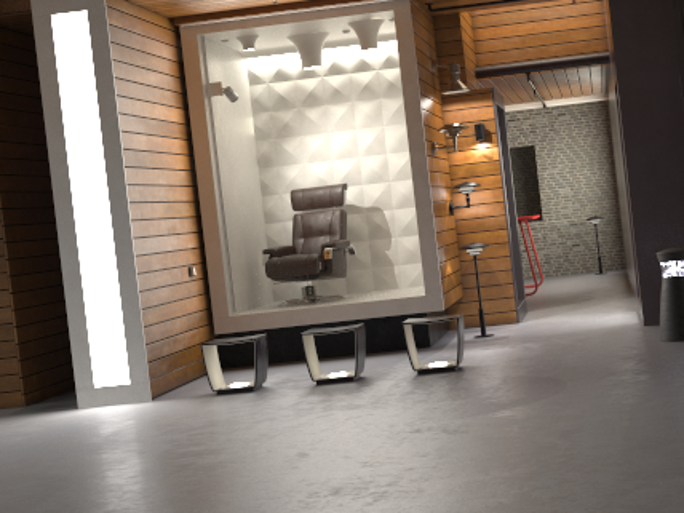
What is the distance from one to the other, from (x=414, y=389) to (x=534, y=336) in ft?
9.62

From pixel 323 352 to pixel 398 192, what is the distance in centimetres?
208

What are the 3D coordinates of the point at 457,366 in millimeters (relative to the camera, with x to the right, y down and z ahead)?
(844, 802, 10278)

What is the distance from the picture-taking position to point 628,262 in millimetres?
17082

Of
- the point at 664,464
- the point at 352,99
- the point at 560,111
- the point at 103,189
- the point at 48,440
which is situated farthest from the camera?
the point at 560,111

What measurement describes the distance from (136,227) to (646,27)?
4563mm

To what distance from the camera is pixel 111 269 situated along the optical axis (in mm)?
10779

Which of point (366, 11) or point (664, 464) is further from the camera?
point (366, 11)

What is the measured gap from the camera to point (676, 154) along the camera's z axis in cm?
1182

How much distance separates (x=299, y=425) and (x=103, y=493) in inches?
68.0

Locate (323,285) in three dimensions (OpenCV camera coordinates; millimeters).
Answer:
(-172, 281, 13980)

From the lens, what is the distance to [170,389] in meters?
11.2

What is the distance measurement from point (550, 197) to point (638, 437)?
14.9 metres

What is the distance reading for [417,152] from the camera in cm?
1207

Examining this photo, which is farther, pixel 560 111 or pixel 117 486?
pixel 560 111

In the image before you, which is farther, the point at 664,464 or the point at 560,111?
the point at 560,111

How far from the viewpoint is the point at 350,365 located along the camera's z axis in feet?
38.2

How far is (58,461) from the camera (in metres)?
8.24

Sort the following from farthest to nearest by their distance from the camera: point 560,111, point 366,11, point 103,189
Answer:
point 560,111, point 366,11, point 103,189

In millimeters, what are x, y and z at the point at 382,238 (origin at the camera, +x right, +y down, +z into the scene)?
(403, -172, 13868)

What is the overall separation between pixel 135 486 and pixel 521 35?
30.1ft

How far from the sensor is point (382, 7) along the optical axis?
12075mm

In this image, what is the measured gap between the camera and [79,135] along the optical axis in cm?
1078
